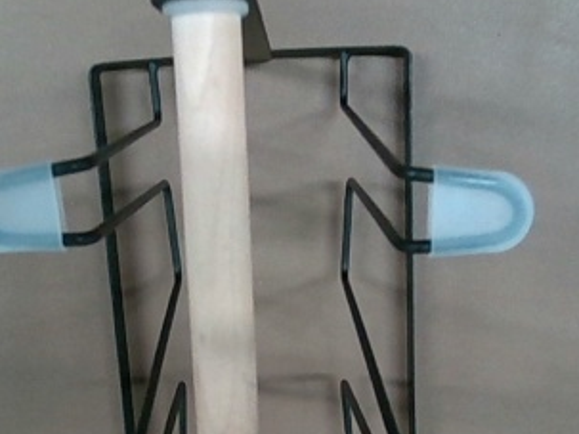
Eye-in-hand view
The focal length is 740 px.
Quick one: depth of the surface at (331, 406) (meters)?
Approximately 0.335 m.
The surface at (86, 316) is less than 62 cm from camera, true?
yes
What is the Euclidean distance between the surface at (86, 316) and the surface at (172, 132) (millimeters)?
Straight line: 91 mm.
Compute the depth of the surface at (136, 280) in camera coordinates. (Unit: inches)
The surface at (136, 280) sits about 12.9 in away.
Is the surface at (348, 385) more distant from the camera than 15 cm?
yes
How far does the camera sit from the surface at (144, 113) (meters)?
The camera is 0.316 m from the surface at (144, 113).
